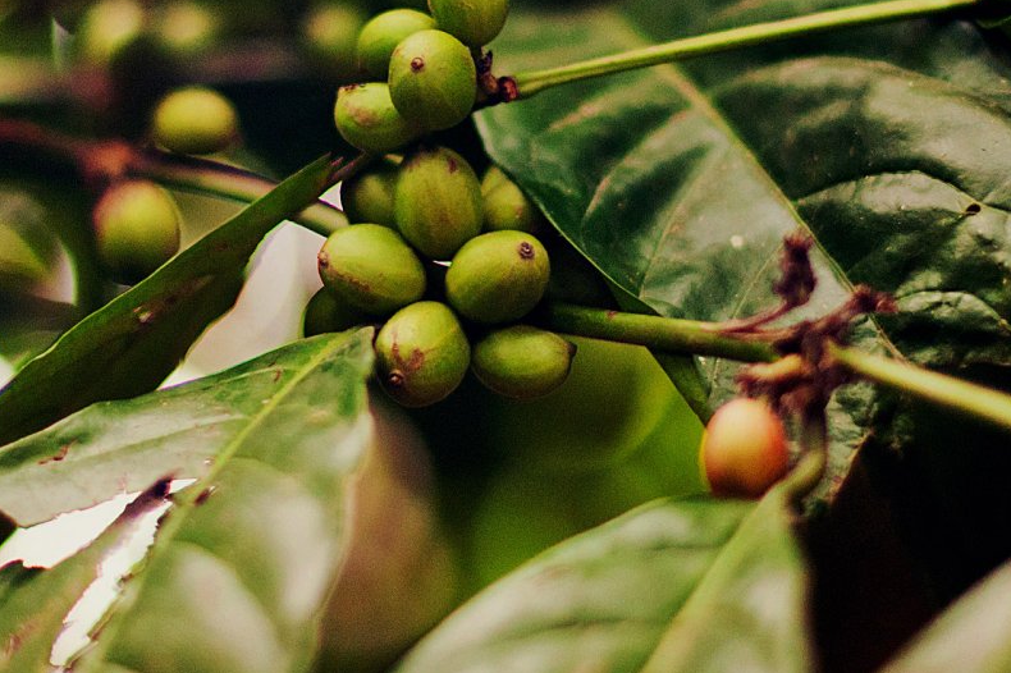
i need the depth for the single green berry located at column 370, row 268
I need it in m. Tell me briefly.
The single green berry located at column 370, row 268 sits about 0.197 m away.

Estimate depth: the cluster of green coffee berries located at column 438, row 292. I need it in m. Tell me briefly.
Approximately 0.205 m.

What width must the gripper clear to close on the cluster of green coffee berries located at column 438, row 292? I need it in m. Tell me briefly.
Maybe 0.033 m.

To grasp the single green berry located at column 370, row 268, what opening width is needed? I need it in m. Tell me briefly.
My estimate is 0.011 m.

distance the cluster of green coffee berries located at column 438, row 292 and the thin green stem located at column 751, row 37
I need it in m. Tell me briefly.
0.053 m or so.

Looking at this photo, what's the depth of the thin green stem located at column 751, row 37? I need it in m. Tell me briefly.
That's 0.206 m.

